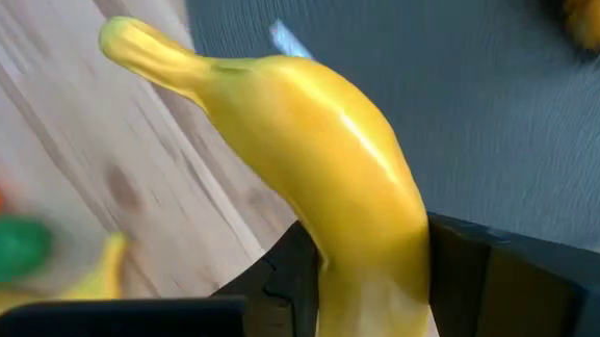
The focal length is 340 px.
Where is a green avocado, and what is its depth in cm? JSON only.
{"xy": [23, 237], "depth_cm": 22.5}
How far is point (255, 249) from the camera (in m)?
0.233
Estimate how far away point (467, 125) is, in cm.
20.8
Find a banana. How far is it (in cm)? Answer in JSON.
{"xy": [301, 124], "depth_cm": 7.8}
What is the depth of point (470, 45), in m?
0.204
